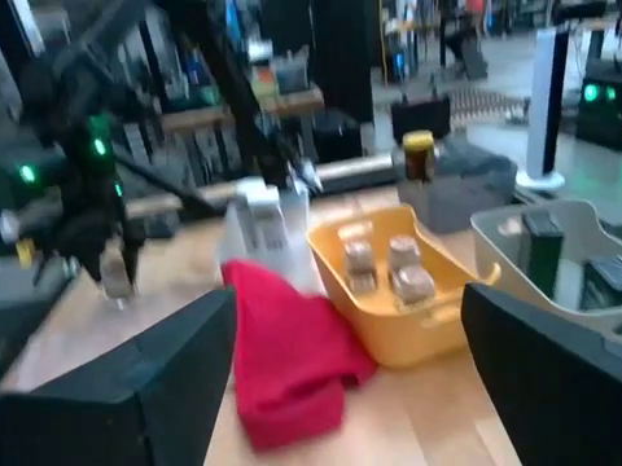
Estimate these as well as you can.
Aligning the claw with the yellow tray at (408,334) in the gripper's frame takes 8 centimetres right and 16 centimetres down.
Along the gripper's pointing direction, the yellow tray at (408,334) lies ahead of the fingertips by 22 centimetres.
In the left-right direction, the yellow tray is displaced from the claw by 8 centimetres right.
